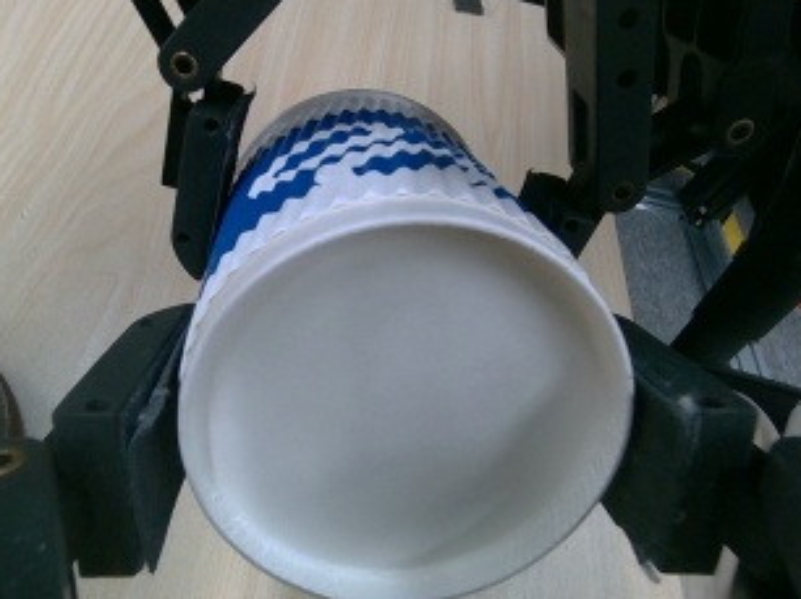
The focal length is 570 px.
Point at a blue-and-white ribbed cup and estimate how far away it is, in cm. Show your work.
Location: (404, 372)
Opposite edges: (215, 522), (534, 219)
Size in the image = √((534 - 215)² + (522 - 219)²) = 440 px
Physical size ≈ 5.6 cm
Distance from the camera = focal length · physical size / size in the image = 570 · 5.6 / 440 = 7.3 cm
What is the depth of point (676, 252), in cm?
130.7
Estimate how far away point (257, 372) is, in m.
0.071
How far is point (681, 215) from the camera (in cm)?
138.7
